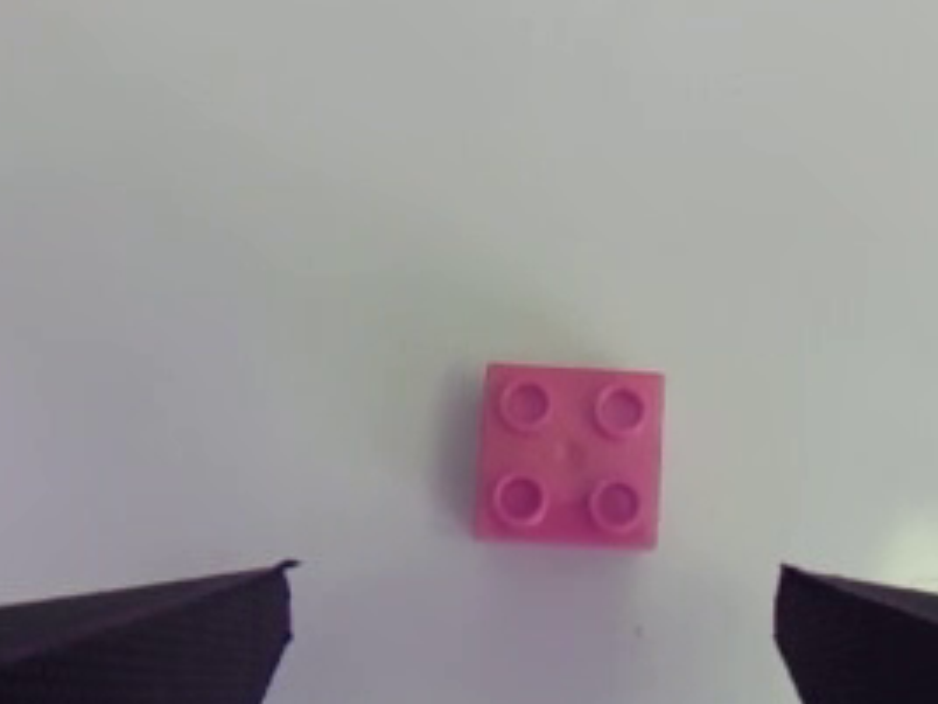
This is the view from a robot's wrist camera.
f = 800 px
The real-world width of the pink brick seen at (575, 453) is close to 0.032 m.
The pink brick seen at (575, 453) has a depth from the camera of 0.137 m.
